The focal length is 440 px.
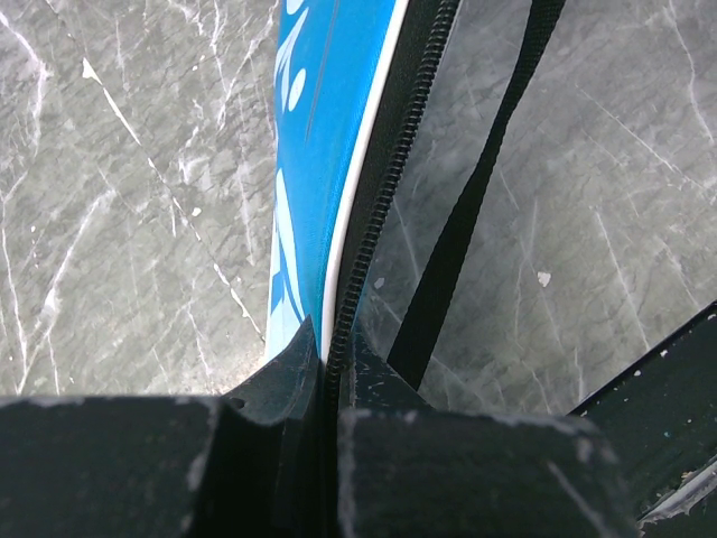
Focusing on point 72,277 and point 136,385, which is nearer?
point 136,385

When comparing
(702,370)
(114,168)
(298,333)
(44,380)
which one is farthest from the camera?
(114,168)

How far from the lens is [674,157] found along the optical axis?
0.292 m

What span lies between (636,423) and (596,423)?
23mm

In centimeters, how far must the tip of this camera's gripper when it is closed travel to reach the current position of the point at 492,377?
16.0

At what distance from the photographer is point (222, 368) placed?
0.949ft

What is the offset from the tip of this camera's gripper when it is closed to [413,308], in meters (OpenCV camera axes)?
(0.043, 0.006, 0.137)

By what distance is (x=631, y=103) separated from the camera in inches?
11.94

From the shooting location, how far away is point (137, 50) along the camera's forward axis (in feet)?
1.157

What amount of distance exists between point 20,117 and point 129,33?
0.110m

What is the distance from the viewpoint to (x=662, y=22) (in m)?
0.315

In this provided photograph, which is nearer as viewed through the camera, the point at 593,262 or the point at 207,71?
the point at 593,262

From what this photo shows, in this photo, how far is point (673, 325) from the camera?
0.269 meters

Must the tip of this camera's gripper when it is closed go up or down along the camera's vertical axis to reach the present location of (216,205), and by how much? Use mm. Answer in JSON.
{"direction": "up", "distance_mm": 65}

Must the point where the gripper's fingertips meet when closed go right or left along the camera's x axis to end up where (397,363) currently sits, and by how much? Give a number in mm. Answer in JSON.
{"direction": "right", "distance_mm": 31}

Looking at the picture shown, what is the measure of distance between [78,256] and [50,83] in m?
0.154

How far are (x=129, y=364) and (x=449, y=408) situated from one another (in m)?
0.214

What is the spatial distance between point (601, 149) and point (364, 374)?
0.932 ft

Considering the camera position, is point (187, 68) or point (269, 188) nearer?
point (269, 188)

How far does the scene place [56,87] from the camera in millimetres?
352

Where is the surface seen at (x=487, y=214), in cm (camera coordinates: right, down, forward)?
(8.8, -3.9, 29.6)

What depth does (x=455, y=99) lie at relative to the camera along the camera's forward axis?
316mm

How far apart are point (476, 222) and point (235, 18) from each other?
9.97 inches

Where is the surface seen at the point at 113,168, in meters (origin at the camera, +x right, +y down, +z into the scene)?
(-0.185, -0.078, 0.330)

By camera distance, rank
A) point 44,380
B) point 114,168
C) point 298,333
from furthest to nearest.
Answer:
point 114,168, point 44,380, point 298,333

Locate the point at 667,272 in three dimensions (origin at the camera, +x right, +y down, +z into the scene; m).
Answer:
(0.198, 0.001, 0.276)

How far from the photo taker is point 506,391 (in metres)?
0.270
